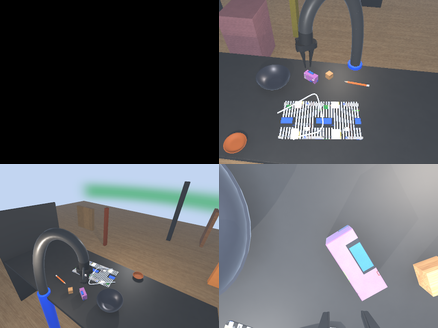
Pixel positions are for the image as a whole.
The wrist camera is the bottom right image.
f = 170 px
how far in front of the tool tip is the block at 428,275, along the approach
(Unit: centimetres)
About 7.8cm, forward only.
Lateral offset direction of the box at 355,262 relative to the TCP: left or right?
Right!
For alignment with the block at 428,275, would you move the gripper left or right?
Right, that's it.
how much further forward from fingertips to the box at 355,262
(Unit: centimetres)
Estimated 6.7cm.
